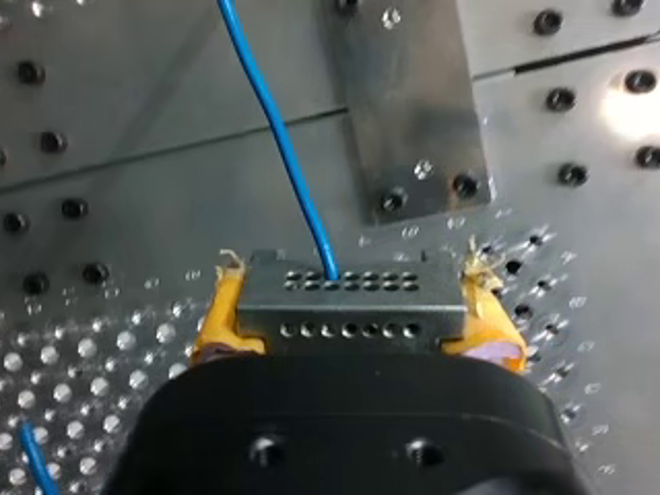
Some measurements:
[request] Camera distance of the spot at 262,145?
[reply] Close to 281 mm.
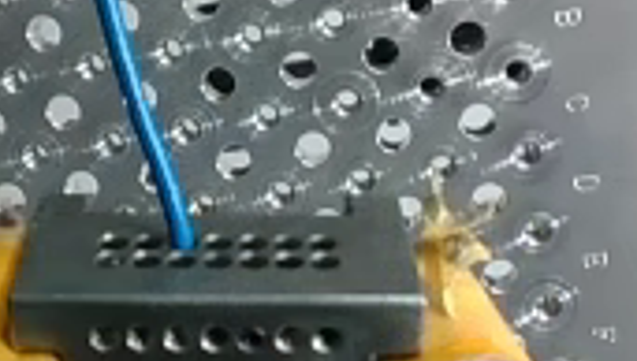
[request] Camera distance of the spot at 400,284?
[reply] Close to 115 mm.
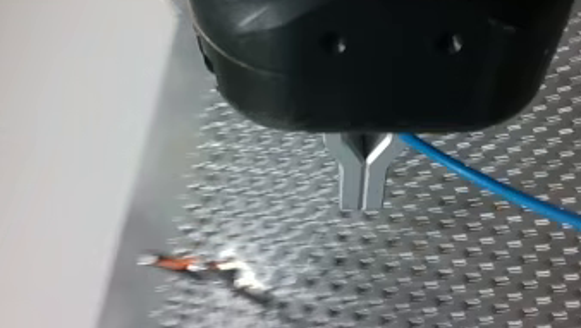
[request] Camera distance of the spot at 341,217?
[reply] Close to 428 mm.
